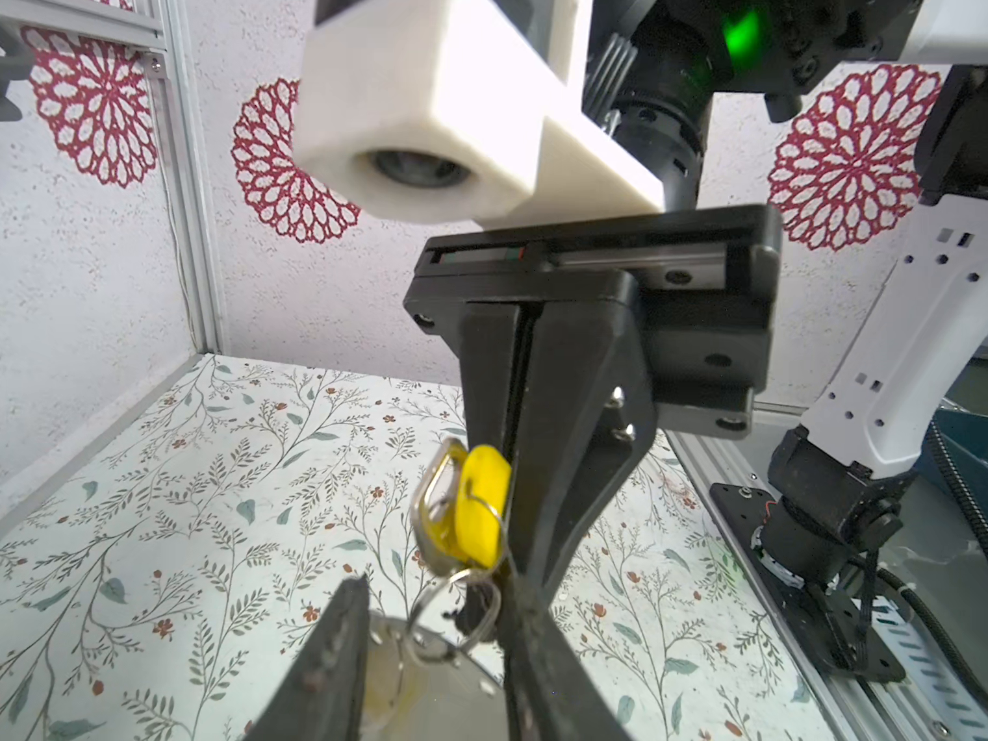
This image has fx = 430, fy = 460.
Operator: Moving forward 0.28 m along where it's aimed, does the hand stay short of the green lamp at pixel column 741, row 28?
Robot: No
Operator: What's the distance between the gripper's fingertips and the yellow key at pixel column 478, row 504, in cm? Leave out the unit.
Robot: 2.2
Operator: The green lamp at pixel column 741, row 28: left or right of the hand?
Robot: right
